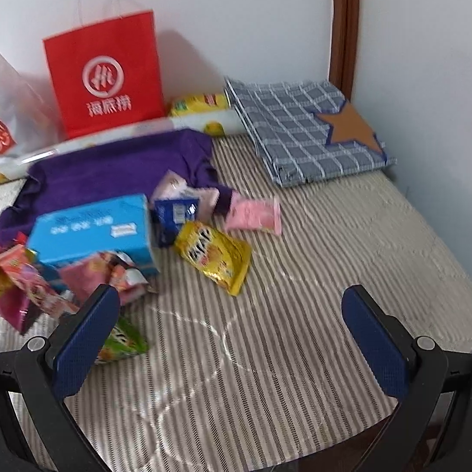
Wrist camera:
> How wide do my fingers need to spread to hold the yellow snack bag at [222, 256]? No need to be exact.
5 cm
> What is the longest dimension of the yellow snack bag at [222, 256]? No need to be exact.
8 cm
> i need the depth for the blue tissue pack at [64, 237]
No need to be exact.
25 cm
